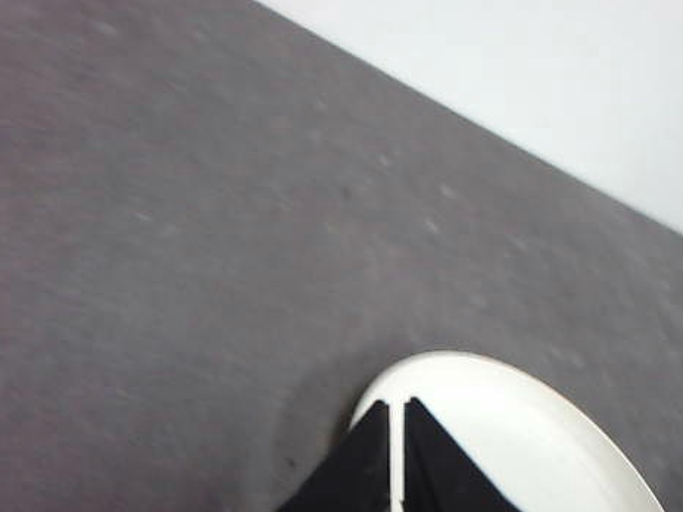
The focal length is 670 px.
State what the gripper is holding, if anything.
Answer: Nothing visible between its fingers
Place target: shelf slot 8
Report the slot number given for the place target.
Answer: Slot 8
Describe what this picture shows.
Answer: A round white plate-like object lies partly in view on a dark grey surface, with black gripper fingers at the bottom edge and a plain white area in the upper right corner.
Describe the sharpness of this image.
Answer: The image is somewhat blurry, with little fine detail visible.
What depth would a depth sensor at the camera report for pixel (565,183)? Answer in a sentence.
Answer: It's roughly 29.6 in from the lens.
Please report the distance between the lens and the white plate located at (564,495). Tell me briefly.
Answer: Close to 14.4 in.
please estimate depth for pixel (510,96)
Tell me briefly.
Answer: About 28.8 in from the camera.
